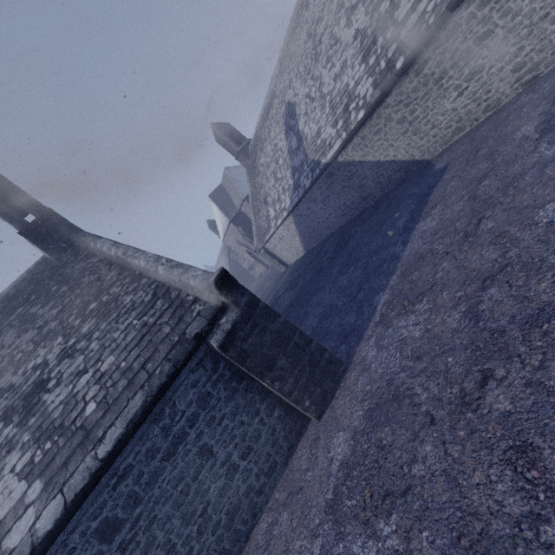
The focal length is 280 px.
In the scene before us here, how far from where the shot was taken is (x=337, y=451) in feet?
14.5

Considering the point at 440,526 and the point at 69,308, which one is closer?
the point at 440,526

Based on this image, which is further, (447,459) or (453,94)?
(453,94)

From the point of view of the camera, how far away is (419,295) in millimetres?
5309

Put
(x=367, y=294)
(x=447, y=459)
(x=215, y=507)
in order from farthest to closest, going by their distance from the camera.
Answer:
(x=367, y=294) > (x=215, y=507) > (x=447, y=459)

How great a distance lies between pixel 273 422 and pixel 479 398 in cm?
361

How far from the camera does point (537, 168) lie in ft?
15.8

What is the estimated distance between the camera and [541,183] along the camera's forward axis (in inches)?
177

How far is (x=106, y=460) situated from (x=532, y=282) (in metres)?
6.60

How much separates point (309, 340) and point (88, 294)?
608 centimetres

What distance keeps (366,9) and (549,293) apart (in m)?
11.3

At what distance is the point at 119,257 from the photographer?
7.83 meters

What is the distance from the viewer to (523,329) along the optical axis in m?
3.19

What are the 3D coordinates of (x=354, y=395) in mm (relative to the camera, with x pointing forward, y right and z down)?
(5008, 1385, 2120)

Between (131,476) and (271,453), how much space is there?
2.41 meters

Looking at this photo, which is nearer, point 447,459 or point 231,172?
point 447,459

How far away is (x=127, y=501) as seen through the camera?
14.7 ft

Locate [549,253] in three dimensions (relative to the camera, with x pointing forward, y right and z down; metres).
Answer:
(3.54, 3.47, -0.30)

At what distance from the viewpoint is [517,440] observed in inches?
101

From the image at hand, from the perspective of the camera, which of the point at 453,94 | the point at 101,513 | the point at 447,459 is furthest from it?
the point at 453,94

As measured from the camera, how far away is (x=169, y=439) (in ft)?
15.9

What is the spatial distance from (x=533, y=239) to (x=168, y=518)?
707cm

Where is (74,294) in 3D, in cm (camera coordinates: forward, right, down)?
(777, -570, 47)
